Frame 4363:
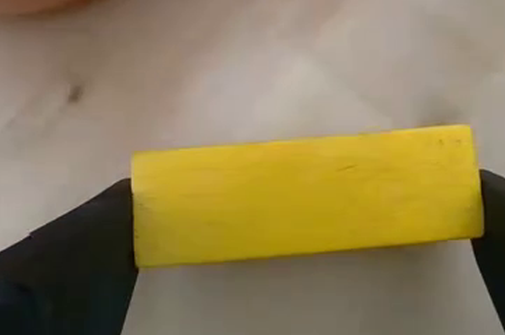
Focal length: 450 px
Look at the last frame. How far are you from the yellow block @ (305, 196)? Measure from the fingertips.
Estimated at 2 centimeters.
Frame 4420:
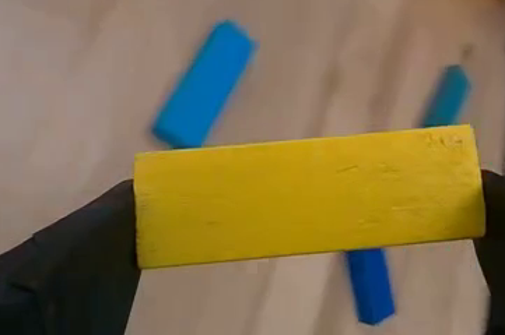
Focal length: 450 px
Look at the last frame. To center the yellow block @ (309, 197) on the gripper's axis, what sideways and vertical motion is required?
Slide 0 centimeters to the right and 1 centimeter up.
